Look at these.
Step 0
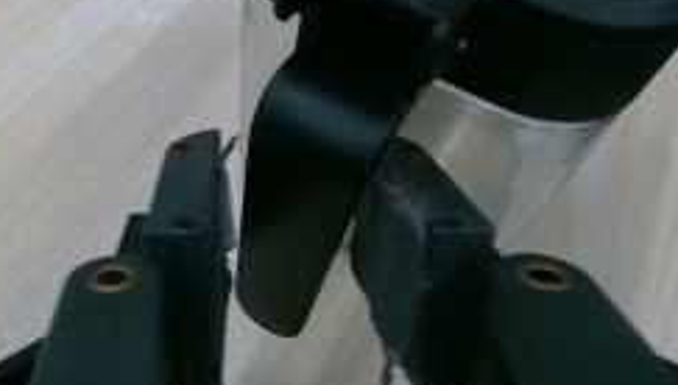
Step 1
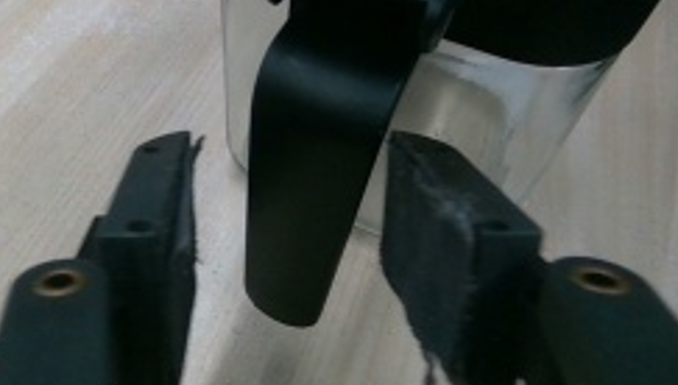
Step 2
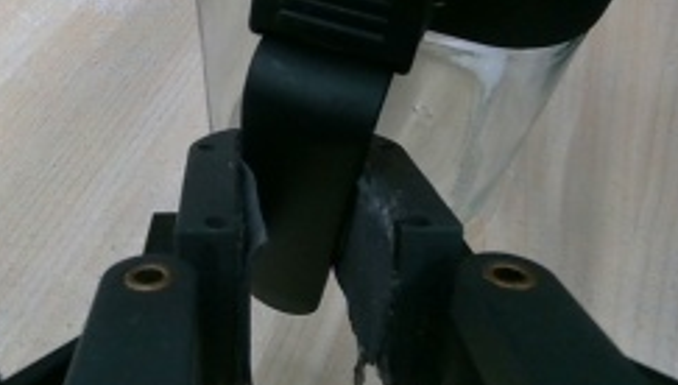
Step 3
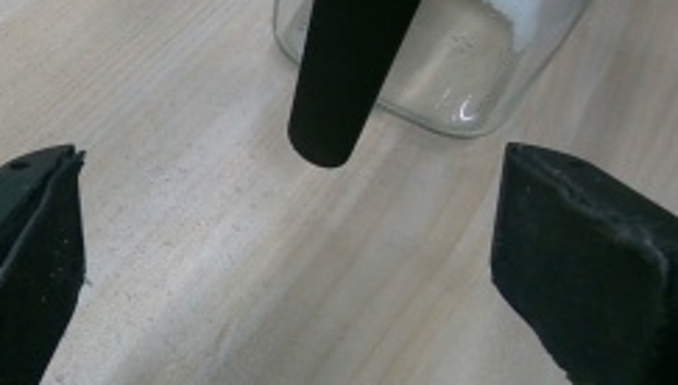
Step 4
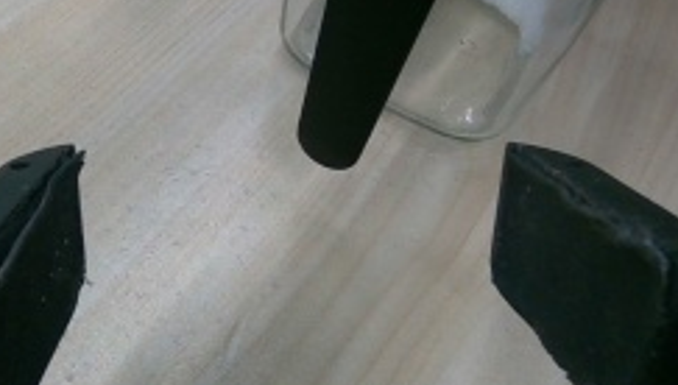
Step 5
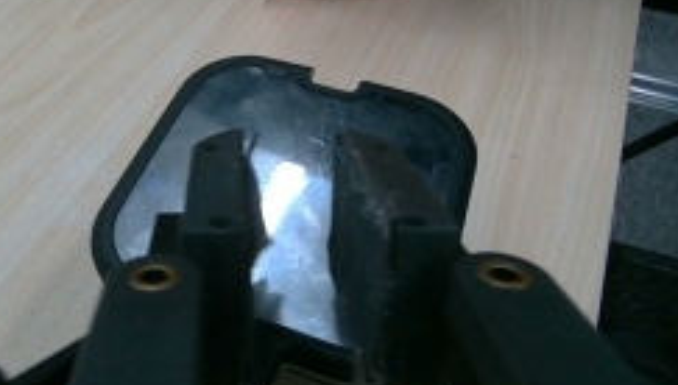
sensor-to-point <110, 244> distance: 4.2 inches
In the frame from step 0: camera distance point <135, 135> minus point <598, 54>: 3.2 inches
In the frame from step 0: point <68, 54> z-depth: 7.2 inches
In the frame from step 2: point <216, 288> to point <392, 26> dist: 1.5 inches
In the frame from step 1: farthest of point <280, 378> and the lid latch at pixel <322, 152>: point <280, 378>
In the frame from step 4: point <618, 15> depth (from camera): 8.6 inches
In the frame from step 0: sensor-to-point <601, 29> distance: 3.3 inches
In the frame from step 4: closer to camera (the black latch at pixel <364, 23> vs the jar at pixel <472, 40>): the black latch
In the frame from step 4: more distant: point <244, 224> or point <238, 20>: point <238, 20>
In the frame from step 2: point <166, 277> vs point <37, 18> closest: point <166, 277>
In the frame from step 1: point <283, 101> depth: 2.8 inches
